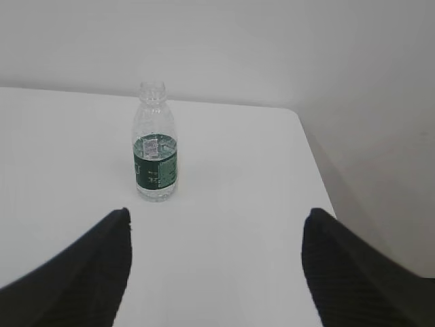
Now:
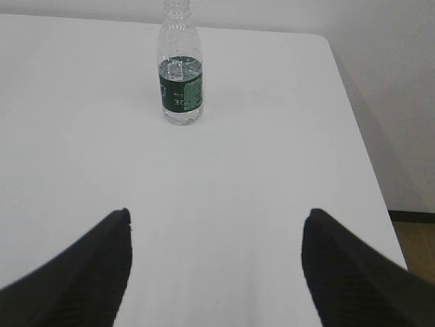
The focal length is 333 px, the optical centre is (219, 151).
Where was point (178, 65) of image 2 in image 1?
[153, 142]
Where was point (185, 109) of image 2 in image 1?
[159, 186]
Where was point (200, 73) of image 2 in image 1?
[175, 152]
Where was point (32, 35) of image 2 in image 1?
[5, 110]
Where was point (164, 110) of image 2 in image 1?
[137, 187]
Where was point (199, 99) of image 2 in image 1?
[174, 175]
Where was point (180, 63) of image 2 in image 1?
[155, 140]
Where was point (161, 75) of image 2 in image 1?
[135, 154]
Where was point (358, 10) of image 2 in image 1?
[322, 88]
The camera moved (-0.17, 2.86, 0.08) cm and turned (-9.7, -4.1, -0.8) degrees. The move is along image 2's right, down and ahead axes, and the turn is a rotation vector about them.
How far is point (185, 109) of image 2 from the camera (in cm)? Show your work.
Same point in image 1: (159, 186)
Lens distortion: small
With the camera's turn undone = (159, 186) rotated by (9.7, 4.1, 0.8) degrees = (183, 129)
Disparity in y = 129 - 109 = 20 px
Pixels from centre = 129 - 151 = -22 px
Depth = (focal length · move down - pixels from centre · move ahead) / disparity = (333 · 2.86 - (-22) · 0.08) / 20 = (952.38 - (-1.76)) / 20 = 954.14 / 20 = 47.7 cm
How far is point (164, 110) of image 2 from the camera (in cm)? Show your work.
Same point in image 1: (137, 187)
Lens distortion: small
With the camera's turn undone = (137, 187) rotated by (9.7, 4.1, 0.8) degrees = (162, 129)
Disparity in y = 129 - 110 = 19 px
Pixels from centre = 129 - 151 = -22 px
Depth = (focal length · move down - pixels from centre · move ahead) / disparity = (333 · 2.86 - (-22) · 0.08) / 19 = (952.38 - (-1.76)) / 19 = 954.14 / 19 = 50.2 cm
